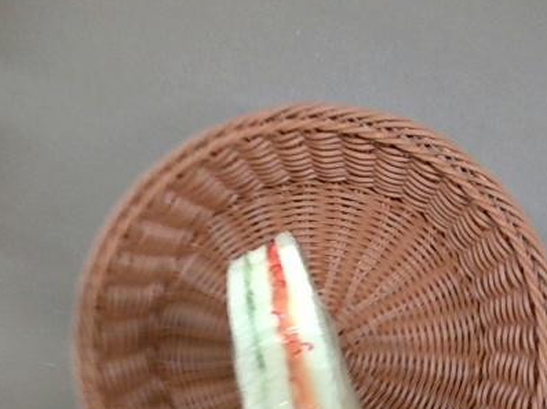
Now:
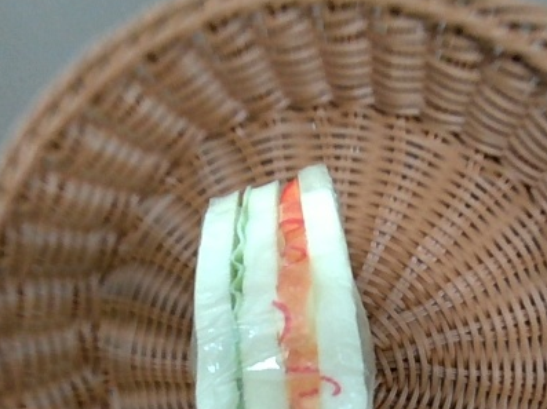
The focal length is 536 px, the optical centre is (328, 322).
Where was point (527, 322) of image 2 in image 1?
[436, 298]
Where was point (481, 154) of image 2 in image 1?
[389, 198]
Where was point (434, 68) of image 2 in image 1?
[348, 154]
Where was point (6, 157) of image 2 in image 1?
[98, 247]
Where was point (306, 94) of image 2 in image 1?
[273, 178]
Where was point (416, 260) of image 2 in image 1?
[359, 270]
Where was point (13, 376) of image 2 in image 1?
[111, 386]
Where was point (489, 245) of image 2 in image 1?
[404, 254]
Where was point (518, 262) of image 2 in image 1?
[423, 261]
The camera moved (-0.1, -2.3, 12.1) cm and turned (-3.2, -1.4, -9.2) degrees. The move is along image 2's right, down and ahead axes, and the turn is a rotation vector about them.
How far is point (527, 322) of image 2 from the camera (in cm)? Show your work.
In image 1: (436, 298)
Lens distortion: small
Without the rotation = (436, 298) rotated by (3.2, 1.4, 9.2) degrees = (455, 287)
Parallax in x = 455 - 527 = -72 px
Pixels from centre = 455 - 328 = 127 px
Depth = (focal length * move right - pixels from centre * move ahead) / parallax = (536 * (-0.1) - 127 * 12.1) / (-72) = (-53.6 - 1536.7) / (-72) = -1590.3 / (-72) = 22.1 cm
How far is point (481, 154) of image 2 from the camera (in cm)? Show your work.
In image 1: (389, 198)
Lens distortion: small
Without the rotation = (389, 198) rotated by (3.2, 1.4, 9.2) degrees = (425, 178)
Parallax in x = 425 - 481 = -56 px
Pixels from centre = 425 - 328 = 97 px
Depth = (focal length * move right - pixels from centre * move ahead) / parallax = (536 * (-0.1) - 97 * 12.1) / (-56) = (-53.6 - 1173.7) / (-56) = -1227.3 / (-56) = 21.9 cm
